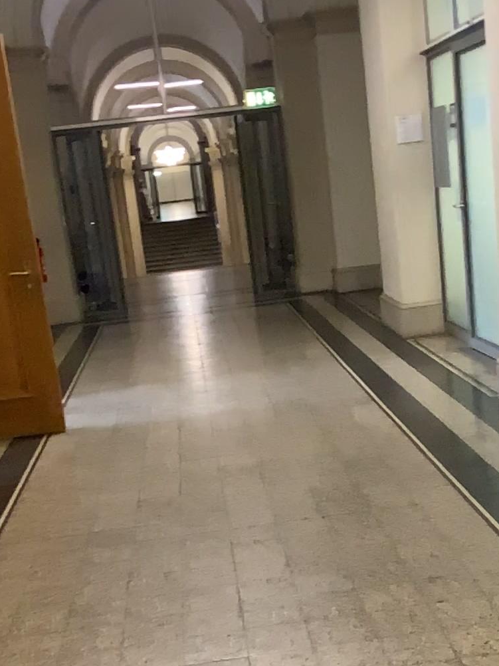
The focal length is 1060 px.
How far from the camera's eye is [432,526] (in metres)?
4.14

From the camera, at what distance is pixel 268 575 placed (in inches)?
150

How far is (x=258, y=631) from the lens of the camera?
3344 mm

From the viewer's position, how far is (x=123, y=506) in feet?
15.9

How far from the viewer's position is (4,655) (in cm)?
336

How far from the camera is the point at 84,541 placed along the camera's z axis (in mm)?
4408
